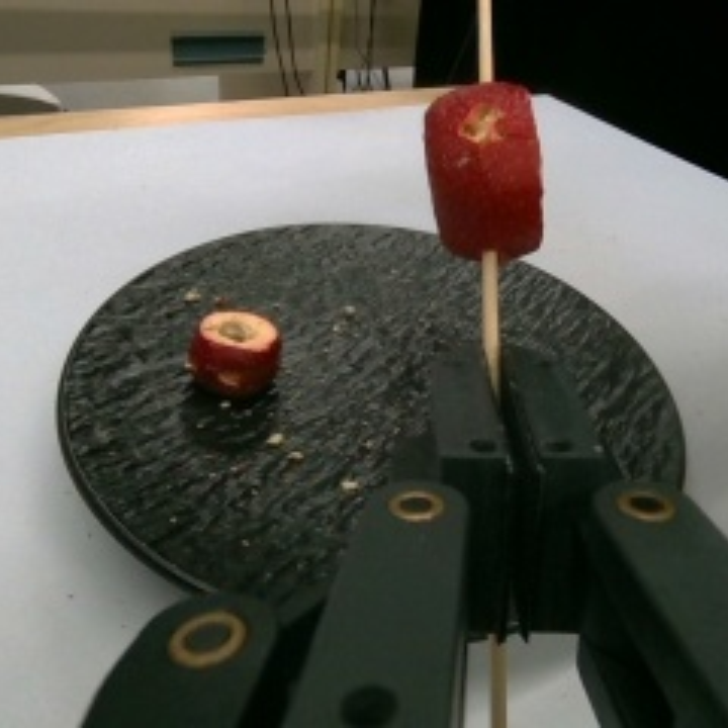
The estimated depth of the round black plate from the camera is 18.2 centimetres.
The estimated distance from the red fruit chunk near (235,350) to the round black plate near (229,508) is 5.4 centimetres.
The red fruit chunk near (235,350) is roughly 2.9 centimetres across.
